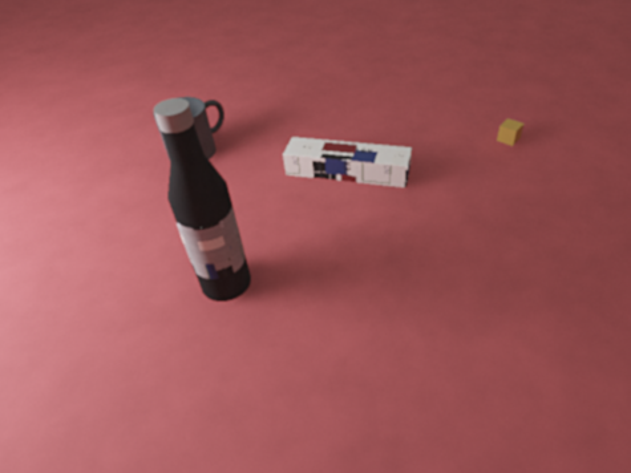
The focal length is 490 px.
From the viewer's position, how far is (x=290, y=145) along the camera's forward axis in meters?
0.72

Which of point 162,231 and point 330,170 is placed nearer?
point 162,231

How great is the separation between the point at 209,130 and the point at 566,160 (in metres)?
0.54

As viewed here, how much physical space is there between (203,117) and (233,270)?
305 millimetres

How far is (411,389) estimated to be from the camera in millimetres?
463

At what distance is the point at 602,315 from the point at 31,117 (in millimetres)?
979

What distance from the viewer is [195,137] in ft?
1.45

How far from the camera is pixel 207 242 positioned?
1.624 ft

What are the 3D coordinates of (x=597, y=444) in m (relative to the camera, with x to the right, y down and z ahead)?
(0.243, 0.179, 0.412)

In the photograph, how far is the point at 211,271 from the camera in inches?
20.67

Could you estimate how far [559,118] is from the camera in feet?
2.57

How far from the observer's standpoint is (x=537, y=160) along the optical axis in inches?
27.86

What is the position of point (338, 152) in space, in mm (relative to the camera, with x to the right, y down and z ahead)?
(32, -121, 695)

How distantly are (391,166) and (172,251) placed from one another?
313mm

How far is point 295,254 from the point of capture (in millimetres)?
606

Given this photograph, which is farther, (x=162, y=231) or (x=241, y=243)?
(x=162, y=231)

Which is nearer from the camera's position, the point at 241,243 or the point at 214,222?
the point at 214,222
